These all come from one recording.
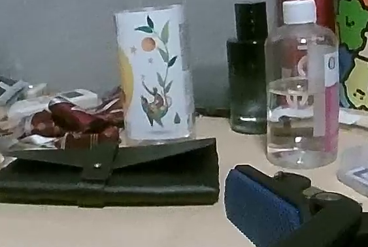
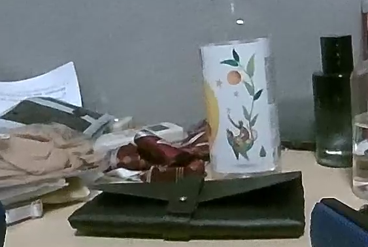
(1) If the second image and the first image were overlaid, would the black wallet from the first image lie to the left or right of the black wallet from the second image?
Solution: Left.
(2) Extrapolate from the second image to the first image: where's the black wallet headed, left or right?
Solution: Left.
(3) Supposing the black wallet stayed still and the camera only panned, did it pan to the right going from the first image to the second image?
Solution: No.
